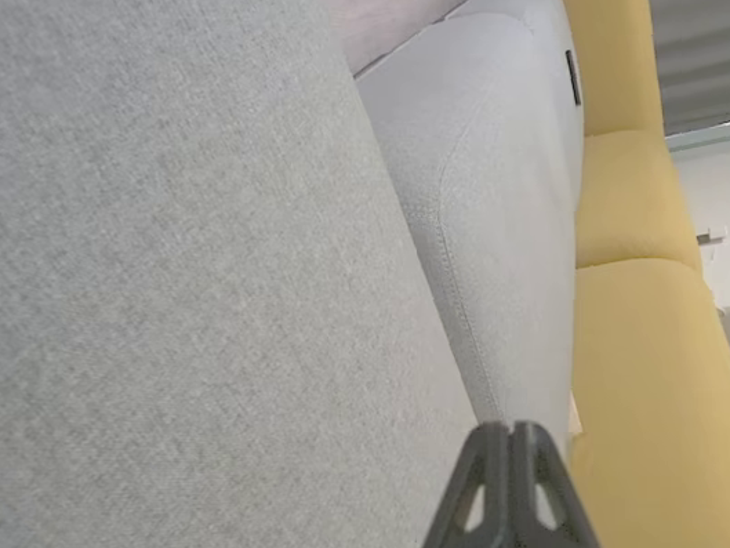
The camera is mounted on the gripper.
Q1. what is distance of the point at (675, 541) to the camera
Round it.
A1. roughly 33 inches

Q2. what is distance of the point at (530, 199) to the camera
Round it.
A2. roughly 37 inches

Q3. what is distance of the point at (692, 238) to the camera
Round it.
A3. roughly 72 inches

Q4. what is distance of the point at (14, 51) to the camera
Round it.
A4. roughly 7 inches

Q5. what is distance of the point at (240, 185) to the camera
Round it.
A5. roughly 10 inches

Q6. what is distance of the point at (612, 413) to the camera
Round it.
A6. roughly 45 inches

